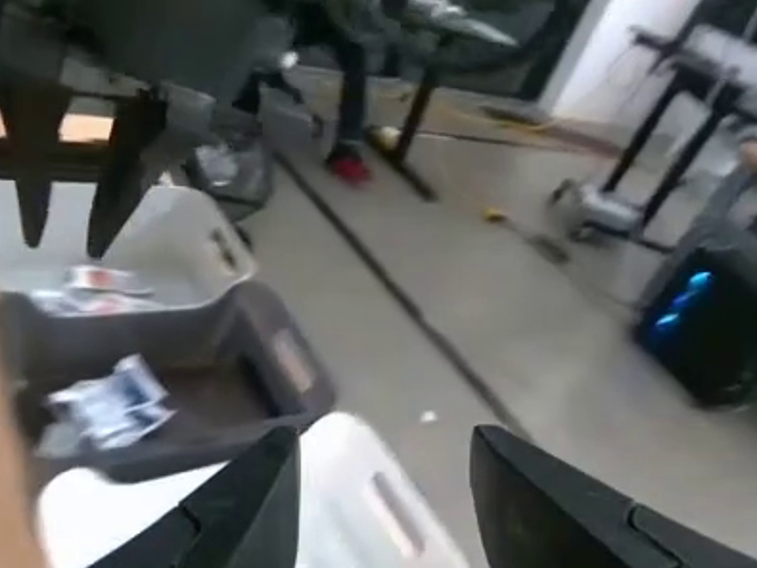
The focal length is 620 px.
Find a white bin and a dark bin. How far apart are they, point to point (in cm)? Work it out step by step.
White bin: pixel (177, 244), depth ≈ 57.2 cm
Dark bin: pixel (232, 359), depth ≈ 51.2 cm
Offset in the image plane ≈ 12.1 cm
Depth offset = 57.2 − 51.2 = 6.0 cm
Distance = √(offset in the image plane² + depth offset²) = √(12.1² + 6.0²) = 13.5 cm
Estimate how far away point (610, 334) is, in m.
2.670
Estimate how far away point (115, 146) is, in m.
0.282
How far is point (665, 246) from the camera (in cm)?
305.7
